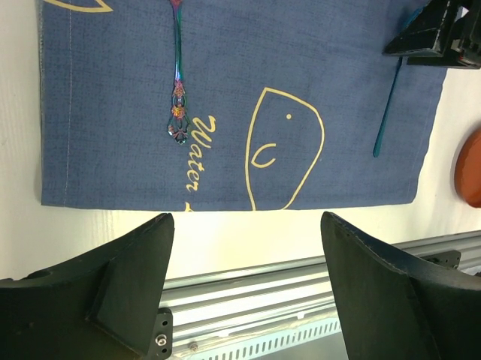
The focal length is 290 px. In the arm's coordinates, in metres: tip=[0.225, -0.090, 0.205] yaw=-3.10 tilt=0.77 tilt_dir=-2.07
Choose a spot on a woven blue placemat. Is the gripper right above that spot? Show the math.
Woven blue placemat: pixel (289, 78)
Going straight down, the gripper lands at: (170, 162)
Error right in the image ≈ 0.144 m
Error up in the image ≈ 0.090 m
Image right, in the arm's axes = (cos(yaw), sin(yaw)) = (cos(-3.10), sin(-3.10)) = (-0.999, -0.042)
Image up, in the arm's axes = (-sin(yaw), cos(yaw)) = (0.042, -0.999)
Move = error right · image right + error up · image up = 0.144 · (-0.999, -0.042) + 0.090 · (0.042, -0.999) = (-0.140, -0.096) m
New position = tip + move = (0.225, -0.090) + (-0.140, -0.096) = (0.085, -0.186) m
Length of the move = √((-0.140)² + (-0.096)²) = 0.170 m
Lined up (within 0.02 m)? 0.170 ≥ 0.02, so no
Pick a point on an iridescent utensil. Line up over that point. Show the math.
Iridescent utensil: pixel (179, 123)
Going straight down, the gripper lands at: (170, 162)
Error right in the image ≈ 0.011 m
Error up in the image ≈ 0.041 m
Image right, in the arm's axes = (cos(yaw), sin(yaw)) = (cos(-3.10), sin(-3.10)) = (-0.999, -0.042)
Image up, in the arm's axes = (-sin(yaw), cos(yaw)) = (0.042, -0.999)
Move = error right · image right + error up · image up = 0.011 · (-0.999, -0.042) + 0.041 · (0.042, -0.999) = (-0.009, -0.041) m
New position = tip + move = (0.225, -0.090) + (-0.009, -0.041) = (0.216, -0.131) m
Length of the move = √((-0.009)² + (-0.041)²) = 0.042 m
Lined up already (within 0.02 m)? 0.042 ≥ 0.02, so no
